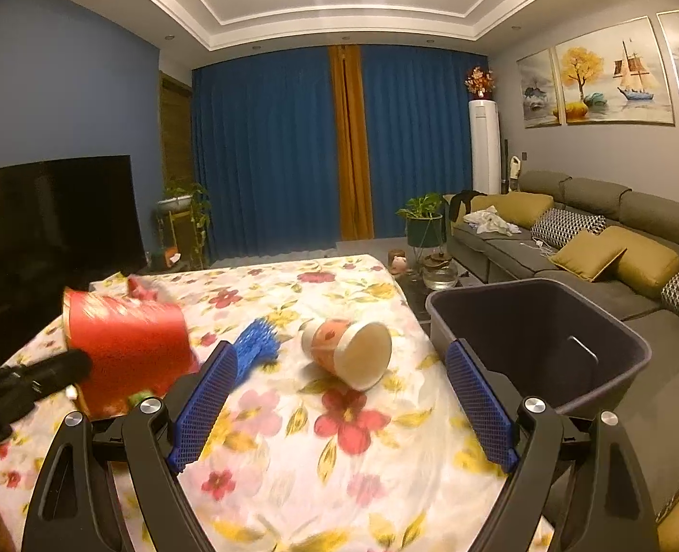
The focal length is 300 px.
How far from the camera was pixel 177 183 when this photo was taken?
7.802 ft

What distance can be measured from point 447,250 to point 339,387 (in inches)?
110.59

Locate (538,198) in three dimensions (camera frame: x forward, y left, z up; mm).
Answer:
(2129, -1758, 671)

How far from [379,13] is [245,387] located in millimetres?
3417

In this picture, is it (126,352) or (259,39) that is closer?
(126,352)

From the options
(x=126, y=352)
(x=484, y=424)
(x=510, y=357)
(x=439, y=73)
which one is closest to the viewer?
(x=484, y=424)

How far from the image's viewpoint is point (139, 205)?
1953mm

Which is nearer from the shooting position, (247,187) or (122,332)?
(122,332)

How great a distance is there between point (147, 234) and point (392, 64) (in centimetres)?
312.5

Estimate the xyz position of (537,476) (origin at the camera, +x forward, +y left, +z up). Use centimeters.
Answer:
(4.3, -4.3, -4.5)

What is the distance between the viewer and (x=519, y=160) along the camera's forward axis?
2716mm

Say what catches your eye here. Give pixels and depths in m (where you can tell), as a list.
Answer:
- orange-and-white cup (346,353): 0.272 m
- grey sofa (630,223)
- dark bin (534,285): 0.371 m

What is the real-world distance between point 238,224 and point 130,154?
5.391ft

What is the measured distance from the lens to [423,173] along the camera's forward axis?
320.2 cm

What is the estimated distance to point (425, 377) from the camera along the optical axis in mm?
295

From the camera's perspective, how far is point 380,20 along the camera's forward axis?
2.24 m

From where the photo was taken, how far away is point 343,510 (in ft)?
0.54

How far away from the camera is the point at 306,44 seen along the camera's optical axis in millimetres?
2592
